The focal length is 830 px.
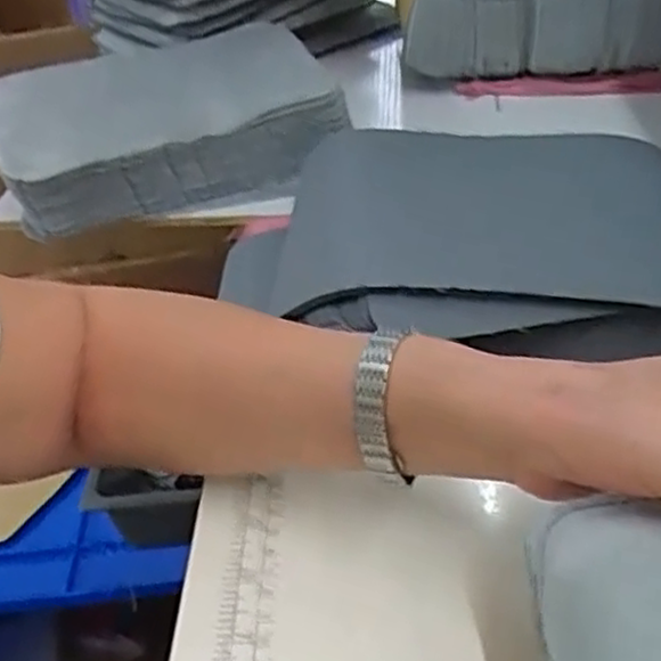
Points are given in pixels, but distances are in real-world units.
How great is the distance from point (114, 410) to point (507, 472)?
0.162 meters

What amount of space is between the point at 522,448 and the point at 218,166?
1.127ft

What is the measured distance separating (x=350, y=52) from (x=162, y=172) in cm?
29.7

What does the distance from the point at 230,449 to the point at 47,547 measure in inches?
17.22

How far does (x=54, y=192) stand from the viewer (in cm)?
51.5

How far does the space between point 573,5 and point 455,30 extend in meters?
0.091

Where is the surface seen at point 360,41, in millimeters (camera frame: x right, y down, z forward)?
(28, -267, 761)

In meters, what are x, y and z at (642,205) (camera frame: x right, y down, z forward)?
(0.201, -0.080, 0.525)

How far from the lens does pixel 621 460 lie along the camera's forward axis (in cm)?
26.0

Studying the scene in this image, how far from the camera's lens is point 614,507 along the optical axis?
27.5 centimetres

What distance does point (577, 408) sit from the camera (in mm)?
265

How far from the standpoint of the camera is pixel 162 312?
352mm

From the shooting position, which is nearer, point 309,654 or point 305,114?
point 309,654

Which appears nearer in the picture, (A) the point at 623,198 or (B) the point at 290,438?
(B) the point at 290,438

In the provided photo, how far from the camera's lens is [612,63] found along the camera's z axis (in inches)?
25.13

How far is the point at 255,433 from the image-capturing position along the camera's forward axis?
13.11 inches

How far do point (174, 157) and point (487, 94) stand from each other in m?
0.273

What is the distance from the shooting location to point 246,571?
13.76 inches

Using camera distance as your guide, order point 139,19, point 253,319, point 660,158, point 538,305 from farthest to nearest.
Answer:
1. point 139,19
2. point 660,158
3. point 538,305
4. point 253,319

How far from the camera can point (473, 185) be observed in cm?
54.5

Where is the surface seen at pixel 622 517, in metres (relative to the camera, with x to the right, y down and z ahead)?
(0.096, 0.061, 0.271)

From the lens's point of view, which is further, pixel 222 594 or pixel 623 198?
pixel 623 198

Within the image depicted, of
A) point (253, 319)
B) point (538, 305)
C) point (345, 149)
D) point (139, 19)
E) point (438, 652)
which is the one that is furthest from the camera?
point (139, 19)
